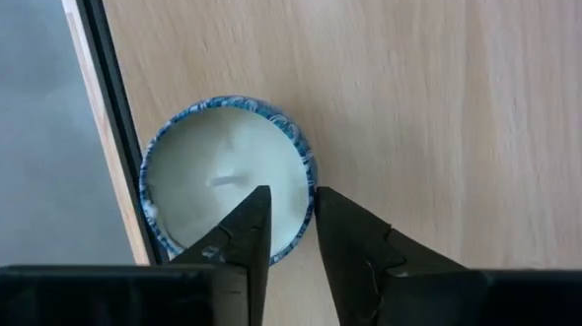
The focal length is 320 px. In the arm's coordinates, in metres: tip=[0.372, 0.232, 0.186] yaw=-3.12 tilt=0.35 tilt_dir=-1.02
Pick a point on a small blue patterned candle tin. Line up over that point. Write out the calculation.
Small blue patterned candle tin: pixel (217, 178)
Going straight down, the gripper lands at: (297, 206)
Offset right in the picture: about -0.029 m
Offset up in the picture: about 0.009 m
Picture right, in the arm's axes = (cos(yaw), sin(yaw)) = (cos(-3.12), sin(-3.12)) = (-1.000, -0.022)
Picture up, in the arm's axes = (-sin(yaw), cos(yaw)) = (0.022, -1.000)
Move = offset right * picture right + offset up * picture up = -0.029 * (-1.000, -0.022) + 0.009 * (0.022, -1.000) = (0.029, -0.008) m
Target = tip + move = (0.372, 0.232) + (0.029, -0.008) = (0.401, 0.224) m
Length of the move = sqrt(0.029^2 + (-0.008)^2) = 0.030 m
Lined up to begin with (within 0.02 m)? 0.030 >= 0.02, so no
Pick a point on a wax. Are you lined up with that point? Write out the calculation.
Wax: pixel (232, 154)
Going straight down, the gripper lands at: (297, 206)
Offset right in the picture: about -0.024 m
Offset up in the picture: about 0.018 m
Picture right, in the arm's axes = (cos(yaw), sin(yaw)) = (cos(-3.12), sin(-3.12)) = (-1.000, -0.022)
Picture up, in the arm's axes = (-sin(yaw), cos(yaw)) = (0.022, -1.000)
Move = offset right * picture right + offset up * picture up = -0.024 * (-1.000, -0.022) + 0.018 * (0.022, -1.000) = (0.024, -0.017) m
Target = tip + move = (0.372, 0.232) + (0.024, -0.017) = (0.396, 0.215) m
Length of the move = sqrt(0.024^2 + (-0.017)^2) = 0.029 m
Lined up (within 0.02 m)? 0.029 >= 0.02, so no
